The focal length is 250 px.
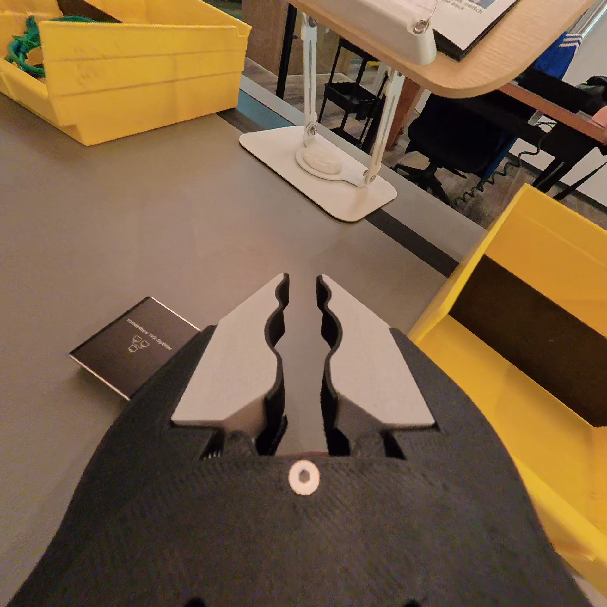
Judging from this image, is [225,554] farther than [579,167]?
No

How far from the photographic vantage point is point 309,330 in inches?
8.98

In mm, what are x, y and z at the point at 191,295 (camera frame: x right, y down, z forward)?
(-96, -7, 217)

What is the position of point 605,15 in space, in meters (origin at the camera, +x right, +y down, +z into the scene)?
(2.822, -2.689, 2.381)

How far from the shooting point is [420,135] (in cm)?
158.2

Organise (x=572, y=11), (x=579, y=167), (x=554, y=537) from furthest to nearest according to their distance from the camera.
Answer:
(x=579, y=167), (x=572, y=11), (x=554, y=537)

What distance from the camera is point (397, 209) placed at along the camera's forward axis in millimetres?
392

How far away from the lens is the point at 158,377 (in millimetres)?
74

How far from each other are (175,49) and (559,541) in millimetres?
548

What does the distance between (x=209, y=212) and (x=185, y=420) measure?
0.859 feet

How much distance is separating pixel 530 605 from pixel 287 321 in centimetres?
19.8

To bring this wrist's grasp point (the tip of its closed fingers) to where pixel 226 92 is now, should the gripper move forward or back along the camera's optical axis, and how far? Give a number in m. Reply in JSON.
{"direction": "forward", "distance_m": 0.249}

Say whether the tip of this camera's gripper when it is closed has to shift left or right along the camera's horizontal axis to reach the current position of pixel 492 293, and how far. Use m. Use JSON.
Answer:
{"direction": "right", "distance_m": 0.179}

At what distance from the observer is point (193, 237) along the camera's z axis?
25.4 centimetres

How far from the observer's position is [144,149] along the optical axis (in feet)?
1.022

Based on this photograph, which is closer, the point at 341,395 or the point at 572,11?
the point at 341,395

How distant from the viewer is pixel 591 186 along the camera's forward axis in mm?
3044

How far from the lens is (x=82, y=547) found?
44 millimetres

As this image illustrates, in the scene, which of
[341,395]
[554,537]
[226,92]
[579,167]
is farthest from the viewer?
[579,167]

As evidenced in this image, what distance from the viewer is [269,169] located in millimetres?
360

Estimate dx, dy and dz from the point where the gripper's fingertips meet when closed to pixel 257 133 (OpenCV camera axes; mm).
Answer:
(-74, -255, 251)

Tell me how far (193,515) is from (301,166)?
0.406 m

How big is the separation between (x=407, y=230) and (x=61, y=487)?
0.411 m

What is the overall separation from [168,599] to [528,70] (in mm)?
1625

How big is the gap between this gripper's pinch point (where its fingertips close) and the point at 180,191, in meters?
0.222

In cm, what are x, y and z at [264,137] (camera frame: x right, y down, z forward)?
(-6.1, -26.3, 40.3)

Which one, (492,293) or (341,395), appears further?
(492,293)
